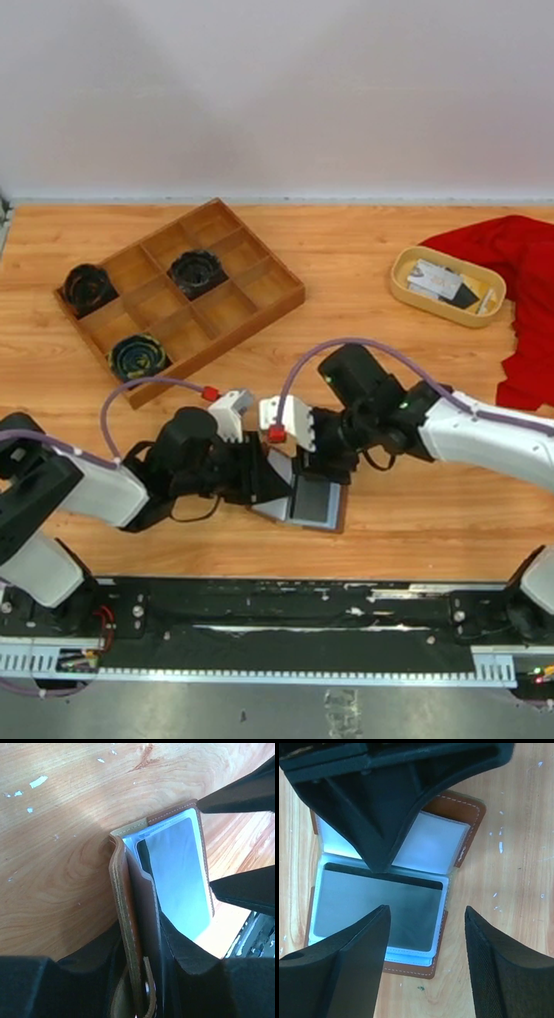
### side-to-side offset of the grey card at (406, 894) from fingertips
1.4cm to the left

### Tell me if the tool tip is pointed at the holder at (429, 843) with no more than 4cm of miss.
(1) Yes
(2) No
1

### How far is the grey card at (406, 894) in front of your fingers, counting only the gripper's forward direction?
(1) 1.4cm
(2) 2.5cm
2

